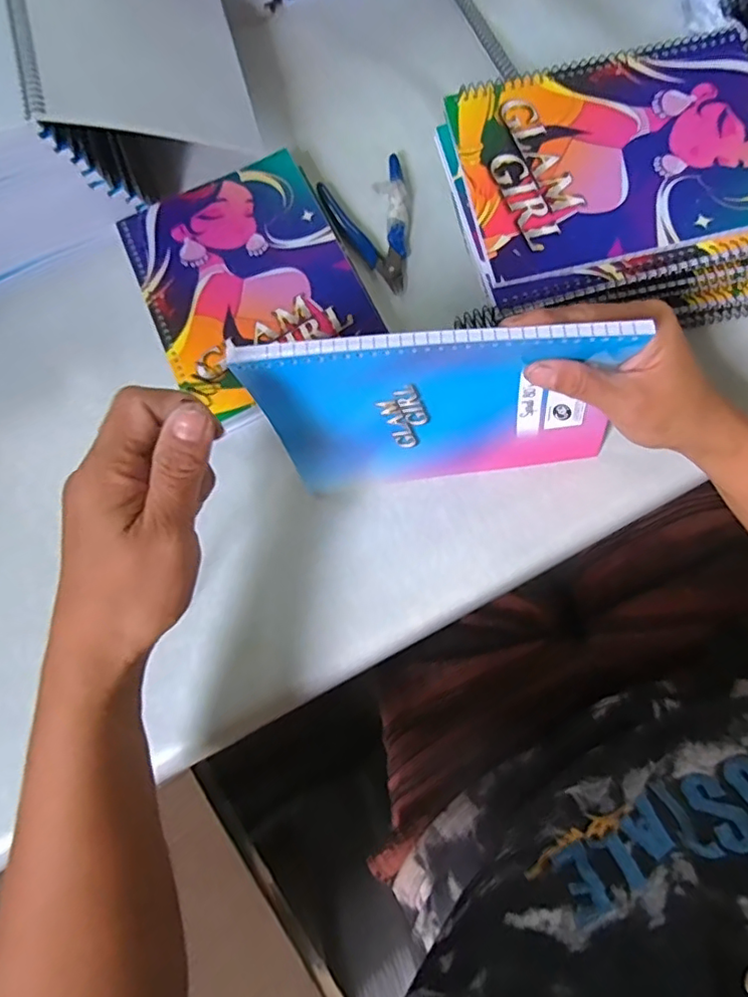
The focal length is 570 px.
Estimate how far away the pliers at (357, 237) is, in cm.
44.7
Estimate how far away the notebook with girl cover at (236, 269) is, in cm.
43.3
